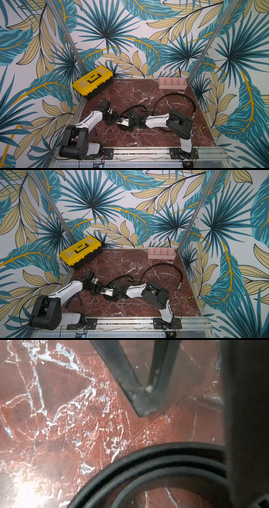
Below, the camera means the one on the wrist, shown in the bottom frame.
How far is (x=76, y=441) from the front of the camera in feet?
0.423

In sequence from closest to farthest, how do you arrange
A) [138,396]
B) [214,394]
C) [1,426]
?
1. [138,396]
2. [1,426]
3. [214,394]

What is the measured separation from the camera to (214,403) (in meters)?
0.151

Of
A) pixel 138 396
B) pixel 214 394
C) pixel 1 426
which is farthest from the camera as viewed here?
pixel 214 394

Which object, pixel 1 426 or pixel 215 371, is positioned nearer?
pixel 1 426

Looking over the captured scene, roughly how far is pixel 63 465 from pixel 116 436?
1.52 inches

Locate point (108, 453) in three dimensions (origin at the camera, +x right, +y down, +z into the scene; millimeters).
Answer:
(-18, 18, 129)

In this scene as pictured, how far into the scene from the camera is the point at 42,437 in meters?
0.127

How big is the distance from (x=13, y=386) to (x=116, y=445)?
8.8 cm

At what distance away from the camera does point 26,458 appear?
0.120 m

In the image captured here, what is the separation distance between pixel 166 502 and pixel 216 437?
0.175 ft

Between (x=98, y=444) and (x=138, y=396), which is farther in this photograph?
(x=98, y=444)

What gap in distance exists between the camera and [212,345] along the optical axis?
17.0 cm

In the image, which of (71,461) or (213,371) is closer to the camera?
(71,461)

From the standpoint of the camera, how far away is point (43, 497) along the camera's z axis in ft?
0.373

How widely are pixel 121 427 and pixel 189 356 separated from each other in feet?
0.255

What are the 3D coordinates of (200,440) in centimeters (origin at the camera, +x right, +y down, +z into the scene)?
(4.2, 1.0, 14.0)

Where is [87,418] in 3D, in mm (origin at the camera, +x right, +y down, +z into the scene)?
(-33, -3, 135)

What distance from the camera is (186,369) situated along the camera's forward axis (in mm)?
160

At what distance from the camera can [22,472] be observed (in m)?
0.117

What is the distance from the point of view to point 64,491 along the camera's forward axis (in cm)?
11.7

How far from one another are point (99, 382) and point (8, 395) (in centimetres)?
6.7

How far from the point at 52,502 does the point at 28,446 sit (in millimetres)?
38
